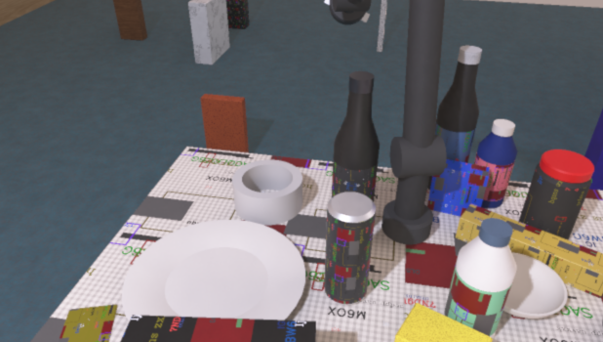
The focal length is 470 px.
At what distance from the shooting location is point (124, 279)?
0.60 metres

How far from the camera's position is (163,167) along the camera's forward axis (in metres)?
1.96

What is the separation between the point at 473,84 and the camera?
0.67m

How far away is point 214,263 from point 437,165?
0.31m

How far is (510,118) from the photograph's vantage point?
7.696ft

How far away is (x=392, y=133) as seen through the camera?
7.253 ft

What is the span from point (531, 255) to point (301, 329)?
34.8 cm

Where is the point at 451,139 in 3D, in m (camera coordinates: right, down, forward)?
(0.224, -0.048, 0.701)

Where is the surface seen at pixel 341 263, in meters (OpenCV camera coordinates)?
(0.044, 0.103, 0.529)

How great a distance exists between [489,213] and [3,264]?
1.46 m

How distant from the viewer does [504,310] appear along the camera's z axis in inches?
21.05

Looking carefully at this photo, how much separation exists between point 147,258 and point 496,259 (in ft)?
1.38

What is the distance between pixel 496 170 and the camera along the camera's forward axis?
68.8 centimetres

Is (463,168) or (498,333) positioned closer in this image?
(498,333)

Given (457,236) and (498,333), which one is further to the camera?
(457,236)

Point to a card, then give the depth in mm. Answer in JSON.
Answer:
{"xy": [83, 340], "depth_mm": 527}

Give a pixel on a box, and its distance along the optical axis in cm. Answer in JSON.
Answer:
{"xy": [458, 188], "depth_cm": 68.5}

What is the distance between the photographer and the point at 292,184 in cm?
69.7
